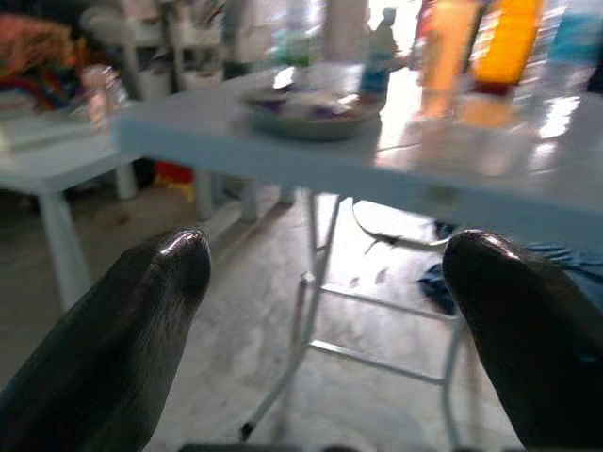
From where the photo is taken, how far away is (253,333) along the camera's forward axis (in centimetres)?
113.3

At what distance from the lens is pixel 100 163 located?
1062 mm

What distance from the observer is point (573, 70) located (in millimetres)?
484

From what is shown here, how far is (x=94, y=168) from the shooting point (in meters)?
1.05

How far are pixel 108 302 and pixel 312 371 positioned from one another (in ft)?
3.43

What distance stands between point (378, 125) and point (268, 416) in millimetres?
748

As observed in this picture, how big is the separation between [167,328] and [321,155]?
331 mm

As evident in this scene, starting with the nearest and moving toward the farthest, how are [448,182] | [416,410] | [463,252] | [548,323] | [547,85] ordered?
1. [548,323]
2. [463,252]
3. [448,182]
4. [547,85]
5. [416,410]

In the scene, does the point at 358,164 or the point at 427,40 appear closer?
the point at 358,164

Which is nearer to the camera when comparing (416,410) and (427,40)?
(427,40)

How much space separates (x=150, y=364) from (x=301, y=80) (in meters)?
0.55

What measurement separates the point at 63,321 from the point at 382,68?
560 mm

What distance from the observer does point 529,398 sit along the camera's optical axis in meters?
0.07

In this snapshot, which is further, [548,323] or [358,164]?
[358,164]

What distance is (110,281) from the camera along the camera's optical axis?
6.9cm

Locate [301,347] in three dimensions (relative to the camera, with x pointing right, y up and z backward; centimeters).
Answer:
(-0.9, -29.7, -94.6)

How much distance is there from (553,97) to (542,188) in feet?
0.75

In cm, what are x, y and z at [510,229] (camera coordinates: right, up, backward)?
(18.8, -0.3, -35.1)

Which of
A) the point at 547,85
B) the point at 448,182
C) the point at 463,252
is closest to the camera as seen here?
the point at 463,252

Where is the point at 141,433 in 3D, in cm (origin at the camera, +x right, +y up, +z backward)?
(-2.9, -3.7, -6.9)

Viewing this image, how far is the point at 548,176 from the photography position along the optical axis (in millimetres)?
383

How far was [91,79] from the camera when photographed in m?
1.18

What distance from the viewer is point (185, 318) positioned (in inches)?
3.44
